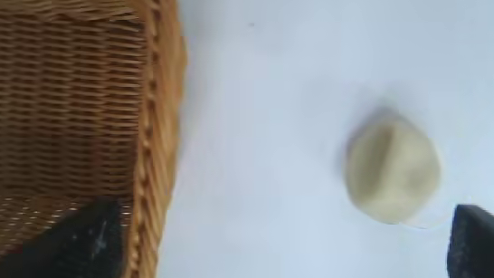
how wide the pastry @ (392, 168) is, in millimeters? about 63 mm
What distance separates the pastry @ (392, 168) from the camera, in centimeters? about 28 cm
